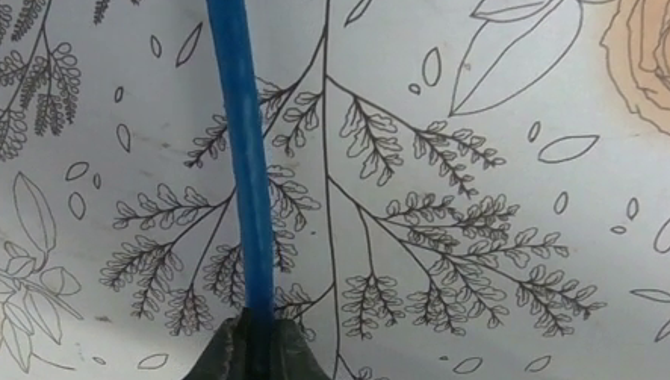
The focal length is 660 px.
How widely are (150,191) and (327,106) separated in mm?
42

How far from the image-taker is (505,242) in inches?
5.27

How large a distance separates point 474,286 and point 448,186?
0.025 metres

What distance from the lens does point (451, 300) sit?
0.142 metres

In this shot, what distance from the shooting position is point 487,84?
11.8 cm

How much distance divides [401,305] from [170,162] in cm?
5.8

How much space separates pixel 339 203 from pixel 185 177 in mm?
32

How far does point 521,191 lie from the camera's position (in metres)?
0.128

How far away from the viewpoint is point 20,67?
0.397 feet

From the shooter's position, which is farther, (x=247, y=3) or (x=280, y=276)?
(x=280, y=276)

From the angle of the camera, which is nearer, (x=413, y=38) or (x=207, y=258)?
(x=413, y=38)

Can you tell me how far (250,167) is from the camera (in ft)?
0.397

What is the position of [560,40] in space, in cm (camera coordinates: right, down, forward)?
(3.6, -2.4, 11.3)

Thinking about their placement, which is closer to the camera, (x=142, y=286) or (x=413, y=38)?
(x=413, y=38)

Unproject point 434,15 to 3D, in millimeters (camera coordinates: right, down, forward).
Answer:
(16, -28, 112)

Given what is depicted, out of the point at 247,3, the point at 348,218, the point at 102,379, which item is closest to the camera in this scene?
the point at 247,3

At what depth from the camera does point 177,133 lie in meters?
0.126

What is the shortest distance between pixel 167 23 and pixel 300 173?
0.121 feet

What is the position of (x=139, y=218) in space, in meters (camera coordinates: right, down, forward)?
(-0.042, 0.006, 0.137)

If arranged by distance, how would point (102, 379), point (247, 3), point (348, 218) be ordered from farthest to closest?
point (102, 379)
point (348, 218)
point (247, 3)

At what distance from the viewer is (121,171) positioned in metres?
0.131

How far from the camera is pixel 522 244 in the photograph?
13.3 cm
